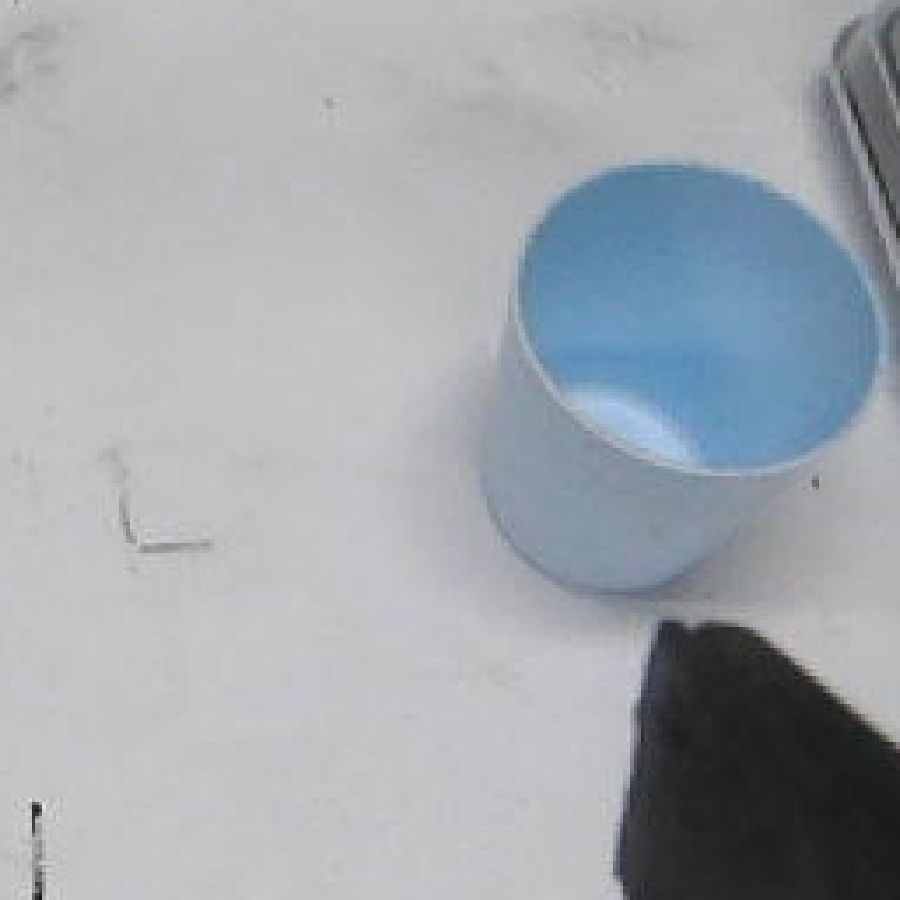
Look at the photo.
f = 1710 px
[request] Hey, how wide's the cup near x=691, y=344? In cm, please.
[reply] 9.7cm.
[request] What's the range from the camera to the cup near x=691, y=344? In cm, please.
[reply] 40.8cm.
